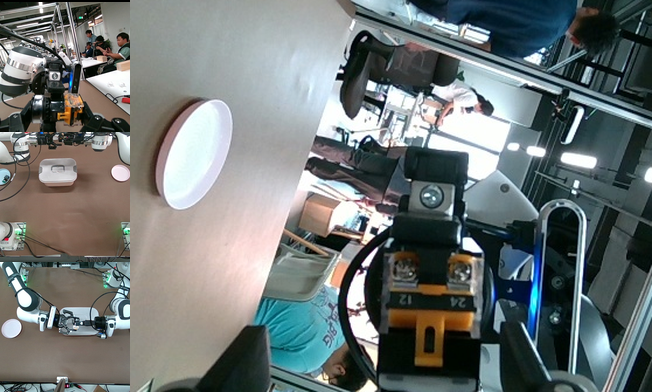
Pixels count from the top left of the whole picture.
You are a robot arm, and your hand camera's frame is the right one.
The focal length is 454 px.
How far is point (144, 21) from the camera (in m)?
0.511
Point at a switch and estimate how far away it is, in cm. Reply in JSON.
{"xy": [433, 324], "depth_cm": 13.7}
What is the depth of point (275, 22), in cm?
84.3
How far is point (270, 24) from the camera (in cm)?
82.3
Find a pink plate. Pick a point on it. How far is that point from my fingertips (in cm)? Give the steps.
Where the fingertips would meet: at (386, 336), depth ≈ 16.4 cm
Pink plate: at (193, 155), depth ≈ 70.9 cm
Forward = object depth − fingertip depth = 70.9 − 16.4 = 54.5 cm
Right of the fingertips ≈ -33.9 cm
Down from the fingertips ≈ -7.8 cm
Total distance = √(forward² + right² + down²) = √(54.5² + (-33.9)² + (-7.8)²) = 64.7 cm
